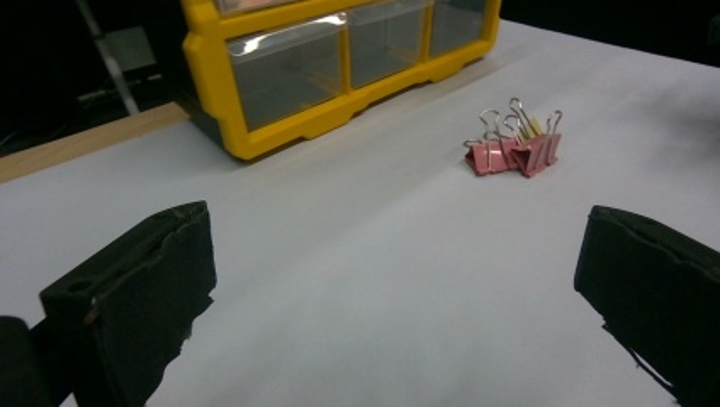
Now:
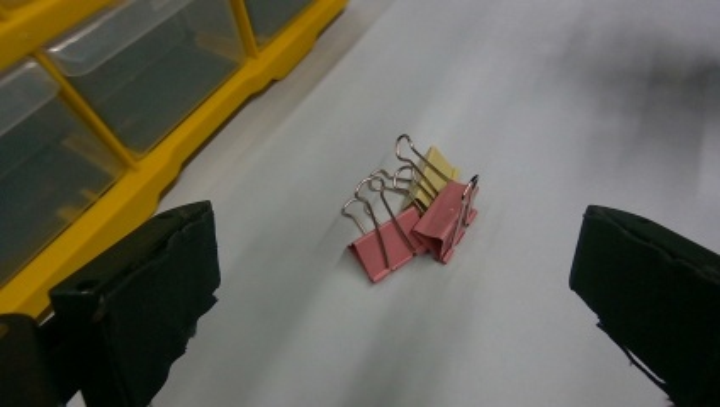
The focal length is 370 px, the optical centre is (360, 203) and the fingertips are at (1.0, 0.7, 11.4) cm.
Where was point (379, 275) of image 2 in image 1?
[483, 170]
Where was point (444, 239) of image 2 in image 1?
[532, 152]
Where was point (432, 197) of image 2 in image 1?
[527, 138]
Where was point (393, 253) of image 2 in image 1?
[495, 162]
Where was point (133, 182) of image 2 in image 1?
[343, 99]
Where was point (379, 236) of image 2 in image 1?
[488, 148]
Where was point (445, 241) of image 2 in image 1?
[533, 154]
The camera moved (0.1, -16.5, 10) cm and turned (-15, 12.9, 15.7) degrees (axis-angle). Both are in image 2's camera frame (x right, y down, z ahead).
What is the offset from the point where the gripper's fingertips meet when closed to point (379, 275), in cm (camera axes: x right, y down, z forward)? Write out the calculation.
In image 1: (483, 170)
Lens distortion: small
With the camera's turn undone = (483, 170) rotated by (15, -12.9, -15.7) degrees = (374, 50)
Disparity in y = 50 - 275 = -225 px
Pixels from centre = 50 - 203 = -153 px
Depth = (focal length * move down - pixels from centre * move ahead) / disparity = (370 * (-16.5) - (-153) * 10) / (-225) = (-6105 - (-1530)) / (-225) = -4575 / (-225) = 20.3 cm
Right of the camera = (x - centre x) * depth / focal length = (379 - 360) * 20.3 / 370 = 1.0 cm
Down from the camera = (y - centre y) * depth / focal length = (275 - 203) * 20.3 / 370 = 4.0 cm
From the fingertips = (right, down, depth) - fingertips = (1.0, 4.0, 20.3) - (1.0, 0.7, 11.4) = (0.0, 3.3, 8.9) cm
Between the fingers? no
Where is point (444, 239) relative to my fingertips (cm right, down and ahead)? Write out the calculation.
In image 1: (532, 152)
Lens distortion: small
With the camera's turn undone = (532, 152) rotated by (15, -12.9, -15.7) degrees = (416, 20)
Disparity in y = 20 - 239 = -219 px
Pixels from centre = 20 - 203 = -183 px
Depth = (focal length * move down - pixels from centre * move ahead) / disparity = (370 * (-16.5) - (-183) * 10) / (-219) = (-6105 - (-1830)) / (-219) = -4275 / (-219) = 19.5 cm
Right of the camera = (x - centre x) * depth / focal length = (444 - 360) * 19.5 / 370 = 4.4 cm
Down from the camera = (y - centre y) * depth / focal length = (239 - 203) * 19.5 / 370 = 1.9 cm
From the fingertips = (right, down, depth) - fingertips = (4.4, 1.9, 19.5) - (1.0, 0.7, 11.4) = (3.4, 1.2, 8.1) cm
Between the fingers? no
